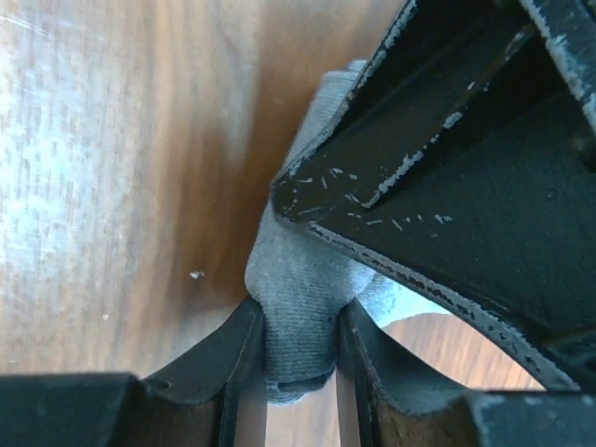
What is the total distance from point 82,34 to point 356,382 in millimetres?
109

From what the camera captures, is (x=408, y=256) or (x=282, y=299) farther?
(x=282, y=299)

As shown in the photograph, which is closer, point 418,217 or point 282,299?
point 418,217

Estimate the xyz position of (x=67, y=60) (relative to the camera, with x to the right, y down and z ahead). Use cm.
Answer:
(-6.0, -4.2, 12.1)

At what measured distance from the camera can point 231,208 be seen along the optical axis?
5.72 inches

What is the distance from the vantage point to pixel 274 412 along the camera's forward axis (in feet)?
0.56

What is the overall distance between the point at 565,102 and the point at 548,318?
32mm

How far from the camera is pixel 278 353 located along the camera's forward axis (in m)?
0.12

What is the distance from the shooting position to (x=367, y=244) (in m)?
0.09

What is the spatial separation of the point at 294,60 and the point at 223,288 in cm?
7.5

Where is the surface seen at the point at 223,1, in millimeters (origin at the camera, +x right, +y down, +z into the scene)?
(-20, -61, 128)

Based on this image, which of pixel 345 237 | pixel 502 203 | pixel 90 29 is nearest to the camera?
pixel 502 203

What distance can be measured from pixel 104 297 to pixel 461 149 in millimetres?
113

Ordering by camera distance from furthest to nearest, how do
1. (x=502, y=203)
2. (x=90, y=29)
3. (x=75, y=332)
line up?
(x=75, y=332)
(x=90, y=29)
(x=502, y=203)

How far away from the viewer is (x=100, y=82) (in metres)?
0.12

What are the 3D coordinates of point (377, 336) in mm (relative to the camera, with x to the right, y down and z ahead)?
(18, 25, 100)

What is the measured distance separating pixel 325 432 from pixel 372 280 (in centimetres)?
8.3

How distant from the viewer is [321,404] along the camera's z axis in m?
0.18

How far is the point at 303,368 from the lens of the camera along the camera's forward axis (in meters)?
0.12

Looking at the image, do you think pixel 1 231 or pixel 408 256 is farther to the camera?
pixel 1 231

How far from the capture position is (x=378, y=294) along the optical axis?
0.464 ft

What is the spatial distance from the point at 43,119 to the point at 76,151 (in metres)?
0.01

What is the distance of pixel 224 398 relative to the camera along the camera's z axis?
0.07m
